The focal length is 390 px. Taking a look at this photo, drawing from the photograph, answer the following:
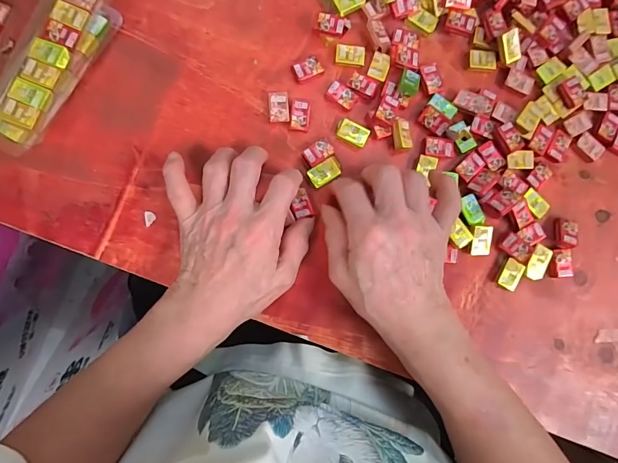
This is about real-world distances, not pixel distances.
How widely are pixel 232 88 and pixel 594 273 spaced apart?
0.364 m

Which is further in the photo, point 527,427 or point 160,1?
point 160,1

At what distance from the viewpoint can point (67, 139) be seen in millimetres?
322

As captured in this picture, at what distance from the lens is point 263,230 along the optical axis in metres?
0.274

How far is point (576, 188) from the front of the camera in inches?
14.19

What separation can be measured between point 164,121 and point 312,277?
0.592ft

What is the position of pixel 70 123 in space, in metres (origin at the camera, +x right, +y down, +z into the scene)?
(-0.197, -0.089, 0.322)

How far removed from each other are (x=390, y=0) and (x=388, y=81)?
6.8 cm

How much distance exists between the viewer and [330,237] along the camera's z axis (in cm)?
30.0

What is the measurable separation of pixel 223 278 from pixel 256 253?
0.094 feet

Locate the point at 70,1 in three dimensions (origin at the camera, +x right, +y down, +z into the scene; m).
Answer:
(-0.183, -0.176, 0.299)

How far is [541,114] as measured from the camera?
1.154 ft

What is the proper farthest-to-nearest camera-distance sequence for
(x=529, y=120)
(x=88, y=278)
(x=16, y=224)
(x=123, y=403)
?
1. (x=88, y=278)
2. (x=529, y=120)
3. (x=16, y=224)
4. (x=123, y=403)

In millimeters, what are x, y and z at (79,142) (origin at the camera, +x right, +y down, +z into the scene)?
(-189, -73, 321)

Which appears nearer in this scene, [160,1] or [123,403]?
[123,403]

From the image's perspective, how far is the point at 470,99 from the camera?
343 mm

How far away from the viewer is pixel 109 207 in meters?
0.315

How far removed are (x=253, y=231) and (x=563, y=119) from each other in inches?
11.88

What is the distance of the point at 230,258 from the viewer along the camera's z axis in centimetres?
27.3

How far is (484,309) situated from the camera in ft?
1.121

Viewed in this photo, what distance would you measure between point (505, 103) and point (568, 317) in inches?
7.88

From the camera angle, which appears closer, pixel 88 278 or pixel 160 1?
pixel 160 1

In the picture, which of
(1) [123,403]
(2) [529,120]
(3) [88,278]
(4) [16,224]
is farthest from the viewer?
(3) [88,278]
